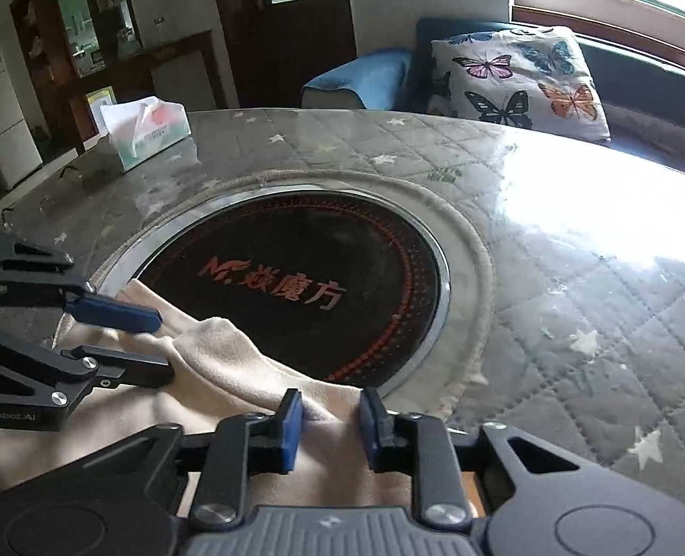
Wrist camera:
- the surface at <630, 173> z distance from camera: 13.1 inches
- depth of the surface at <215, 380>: 6.5 inches
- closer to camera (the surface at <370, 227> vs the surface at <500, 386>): the surface at <500, 386>
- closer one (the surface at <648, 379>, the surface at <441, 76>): the surface at <648, 379>
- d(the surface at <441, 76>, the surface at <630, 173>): 45.9 inches
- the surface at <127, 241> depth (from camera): 12.7 inches
